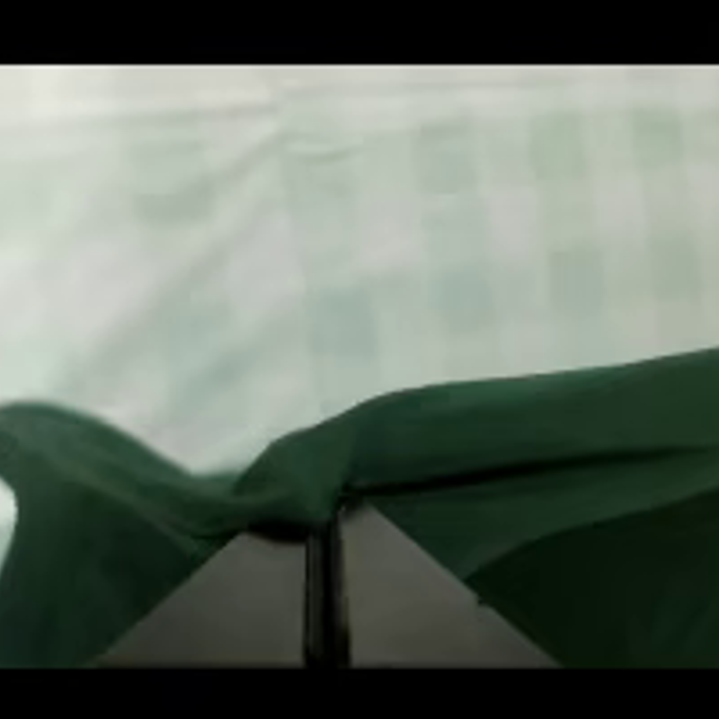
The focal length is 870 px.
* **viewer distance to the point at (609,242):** 0.527 m
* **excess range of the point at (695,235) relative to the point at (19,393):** 0.169 m
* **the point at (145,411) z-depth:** 0.409 m
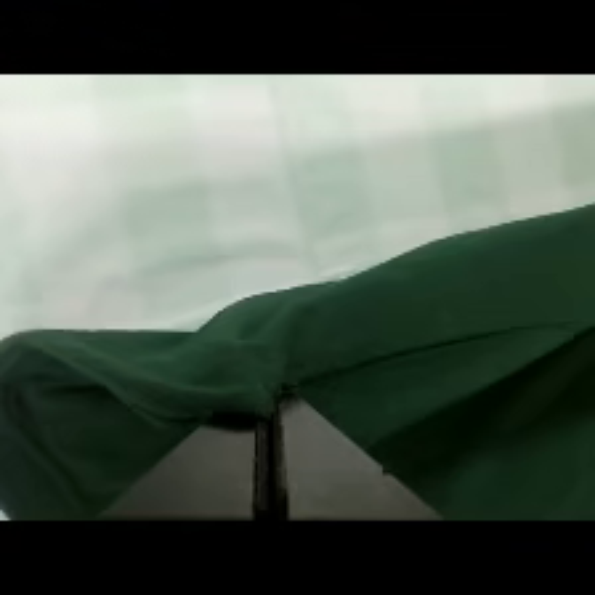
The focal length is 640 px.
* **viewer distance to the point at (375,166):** 0.304 m
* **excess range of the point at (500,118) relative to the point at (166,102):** 0.053 m
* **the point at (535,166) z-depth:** 0.332 m
